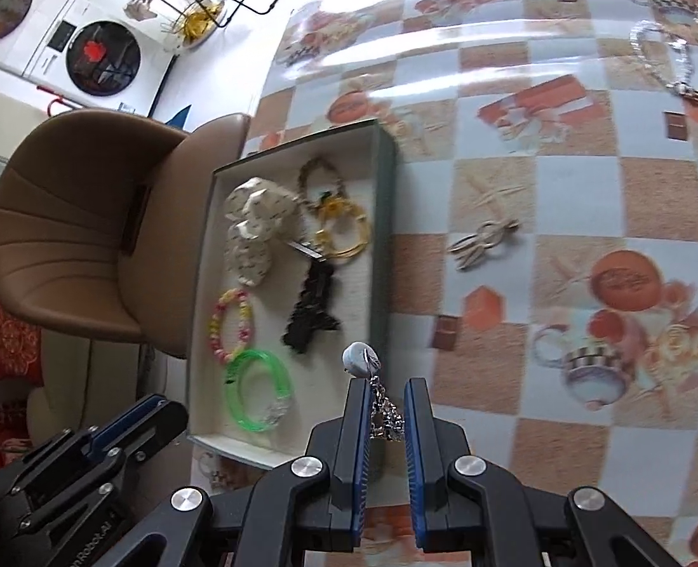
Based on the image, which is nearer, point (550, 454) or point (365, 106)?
point (550, 454)

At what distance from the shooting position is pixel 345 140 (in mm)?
332

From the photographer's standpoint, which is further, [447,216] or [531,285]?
[447,216]

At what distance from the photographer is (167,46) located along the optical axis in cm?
193.9

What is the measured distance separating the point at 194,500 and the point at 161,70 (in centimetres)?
259.5

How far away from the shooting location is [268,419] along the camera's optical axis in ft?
1.091

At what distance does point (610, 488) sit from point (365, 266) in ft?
0.824

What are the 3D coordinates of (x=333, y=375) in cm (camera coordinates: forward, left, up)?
(31.4, 1.3, -7.5)

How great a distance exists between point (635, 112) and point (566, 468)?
0.881 ft

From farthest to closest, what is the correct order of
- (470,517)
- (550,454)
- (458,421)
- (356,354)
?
(458,421), (550,454), (356,354), (470,517)

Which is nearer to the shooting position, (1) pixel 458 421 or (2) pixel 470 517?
(2) pixel 470 517

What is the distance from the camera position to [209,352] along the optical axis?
1.281 feet

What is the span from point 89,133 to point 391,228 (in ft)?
2.639

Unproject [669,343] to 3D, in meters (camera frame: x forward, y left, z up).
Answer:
(0.187, -0.205, -0.038)

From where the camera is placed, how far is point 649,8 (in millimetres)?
210

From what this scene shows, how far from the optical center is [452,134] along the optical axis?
0.301m

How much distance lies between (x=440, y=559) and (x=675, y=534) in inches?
6.93

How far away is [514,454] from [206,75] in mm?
2104

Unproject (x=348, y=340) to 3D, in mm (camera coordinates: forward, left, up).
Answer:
(313, 1, -45)

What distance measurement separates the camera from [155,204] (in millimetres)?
780

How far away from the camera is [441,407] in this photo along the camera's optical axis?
26.4 cm

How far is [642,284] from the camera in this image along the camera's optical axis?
204 mm

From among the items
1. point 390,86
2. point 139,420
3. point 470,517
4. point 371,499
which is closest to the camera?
point 470,517
